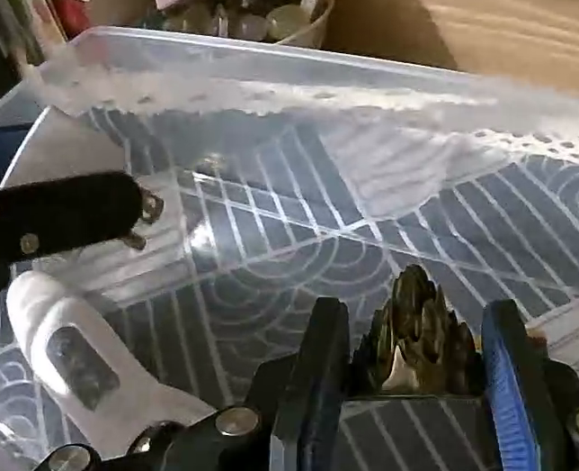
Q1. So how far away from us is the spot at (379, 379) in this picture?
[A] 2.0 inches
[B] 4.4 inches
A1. [B] 4.4 inches

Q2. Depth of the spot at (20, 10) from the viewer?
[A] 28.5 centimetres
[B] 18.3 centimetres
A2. [A] 28.5 centimetres

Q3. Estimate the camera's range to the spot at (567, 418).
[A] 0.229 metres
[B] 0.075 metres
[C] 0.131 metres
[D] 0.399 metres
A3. [B] 0.075 metres

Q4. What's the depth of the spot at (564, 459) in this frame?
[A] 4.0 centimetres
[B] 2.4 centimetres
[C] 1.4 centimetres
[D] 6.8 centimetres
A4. [D] 6.8 centimetres

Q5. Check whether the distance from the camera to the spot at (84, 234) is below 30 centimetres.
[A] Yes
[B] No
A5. [A] Yes

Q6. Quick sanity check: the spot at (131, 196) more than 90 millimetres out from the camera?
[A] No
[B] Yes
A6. [B] Yes

